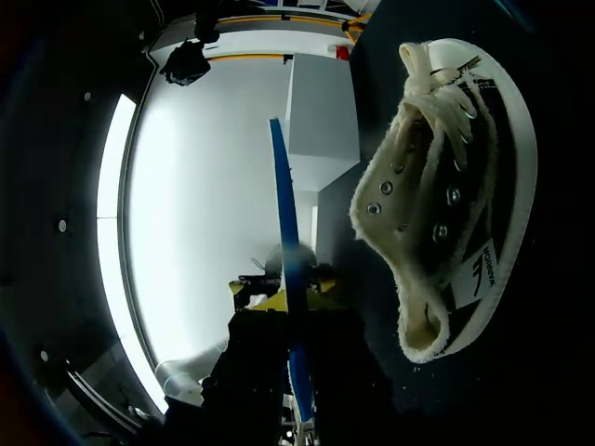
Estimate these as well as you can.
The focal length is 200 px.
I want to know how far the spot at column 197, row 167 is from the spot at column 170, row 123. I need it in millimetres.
631 millimetres
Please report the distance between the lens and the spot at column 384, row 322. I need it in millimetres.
240 millimetres
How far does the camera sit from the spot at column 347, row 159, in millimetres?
358 millimetres
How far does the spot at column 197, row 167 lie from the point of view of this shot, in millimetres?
1526 millimetres
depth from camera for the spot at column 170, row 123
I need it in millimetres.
1464 millimetres
